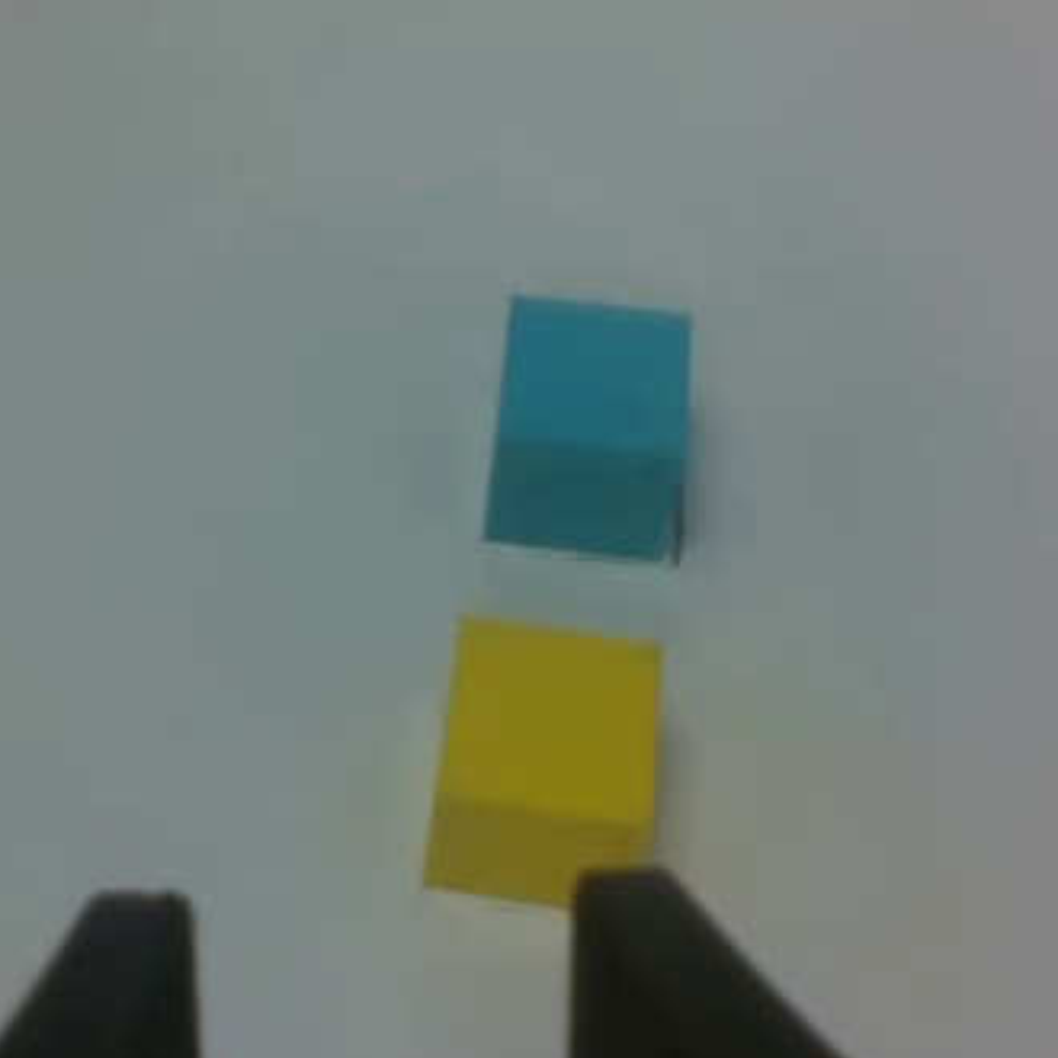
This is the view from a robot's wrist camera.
Operator: Depth estimate for the yellow block at (546, 774), please. Use cm. Round it.
Robot: 36
Operator: Can I get the width of the yellow block at (546, 774)? Use cm. Round it.
Robot: 4
Operator: How wide is the sky-blue block at (597, 411) from the gripper's point of view? Use cm. Round it.
Robot: 4
